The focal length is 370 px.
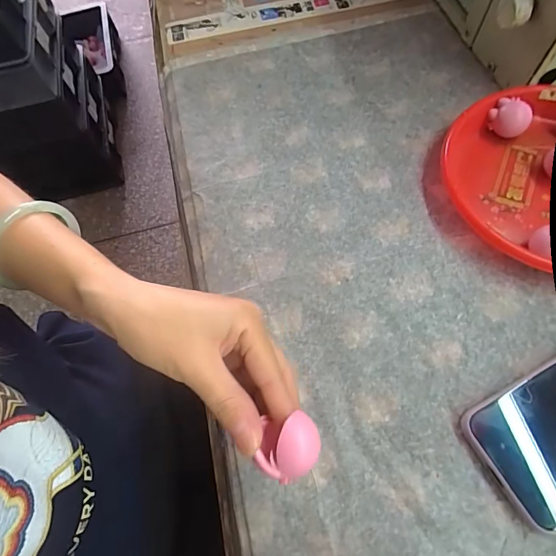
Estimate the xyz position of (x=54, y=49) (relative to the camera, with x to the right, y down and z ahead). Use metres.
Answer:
(-0.655, -0.670, 1.087)

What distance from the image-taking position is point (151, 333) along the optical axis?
18.4 cm

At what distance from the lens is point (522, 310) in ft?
0.909

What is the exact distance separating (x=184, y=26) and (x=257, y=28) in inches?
3.34

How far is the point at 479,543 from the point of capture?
8.76 inches

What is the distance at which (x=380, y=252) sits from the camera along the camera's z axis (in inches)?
11.79

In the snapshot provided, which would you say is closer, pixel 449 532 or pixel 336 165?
pixel 449 532

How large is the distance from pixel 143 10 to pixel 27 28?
3.711 feet

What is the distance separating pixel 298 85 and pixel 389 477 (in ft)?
1.170

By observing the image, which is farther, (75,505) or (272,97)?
(272,97)

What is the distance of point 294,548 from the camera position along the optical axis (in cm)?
22.5

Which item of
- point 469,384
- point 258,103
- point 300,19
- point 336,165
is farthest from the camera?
point 300,19

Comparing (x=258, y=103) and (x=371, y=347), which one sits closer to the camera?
(x=371, y=347)

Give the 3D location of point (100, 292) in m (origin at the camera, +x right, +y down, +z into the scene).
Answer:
(-0.094, 0.008, 0.196)

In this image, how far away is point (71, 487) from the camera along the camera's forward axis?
222 millimetres

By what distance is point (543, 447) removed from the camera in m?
0.232

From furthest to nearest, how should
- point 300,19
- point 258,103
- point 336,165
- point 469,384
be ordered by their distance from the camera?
point 300,19 > point 258,103 > point 336,165 > point 469,384

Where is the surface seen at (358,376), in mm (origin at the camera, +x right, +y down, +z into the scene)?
(57, 70, 263)

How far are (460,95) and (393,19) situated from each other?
0.133 metres

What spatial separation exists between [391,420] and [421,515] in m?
0.056

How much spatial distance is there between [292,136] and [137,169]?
1201 mm

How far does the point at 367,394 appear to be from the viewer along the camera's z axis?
0.258 metres

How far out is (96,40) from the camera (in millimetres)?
1663
